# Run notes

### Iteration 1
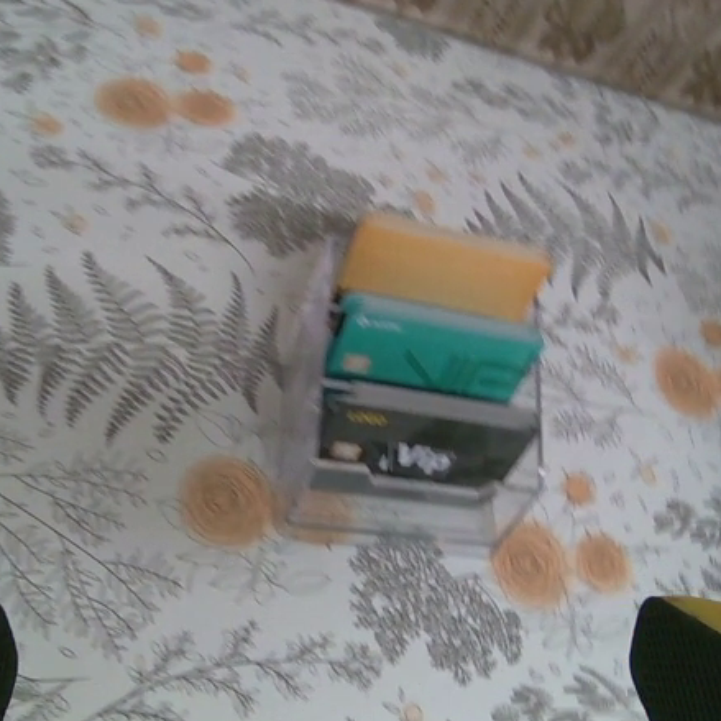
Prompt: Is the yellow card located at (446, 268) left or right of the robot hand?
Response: right


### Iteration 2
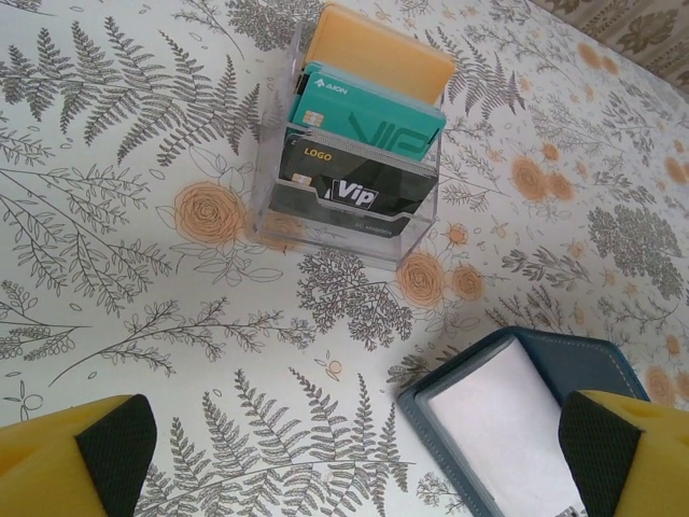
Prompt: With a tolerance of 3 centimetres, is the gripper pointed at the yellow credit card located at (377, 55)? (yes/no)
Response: no


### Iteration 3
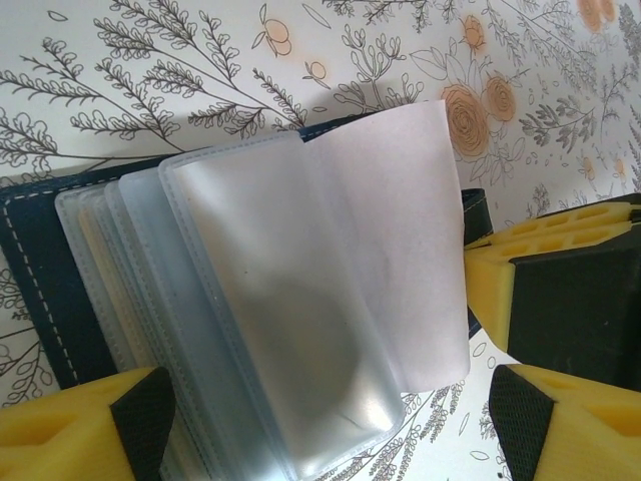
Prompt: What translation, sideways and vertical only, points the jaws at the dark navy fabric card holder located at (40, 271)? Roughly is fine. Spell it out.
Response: left: seven centimetres / up: two centimetres


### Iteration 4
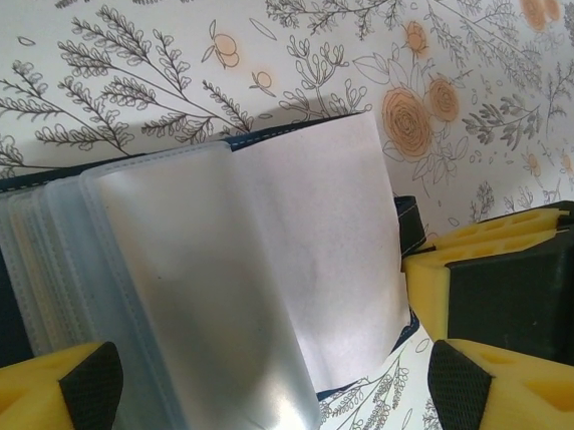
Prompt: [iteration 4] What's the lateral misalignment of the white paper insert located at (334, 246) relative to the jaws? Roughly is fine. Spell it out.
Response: right: two centimetres

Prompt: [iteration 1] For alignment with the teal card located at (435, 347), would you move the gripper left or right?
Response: right

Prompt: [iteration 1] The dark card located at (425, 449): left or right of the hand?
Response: right

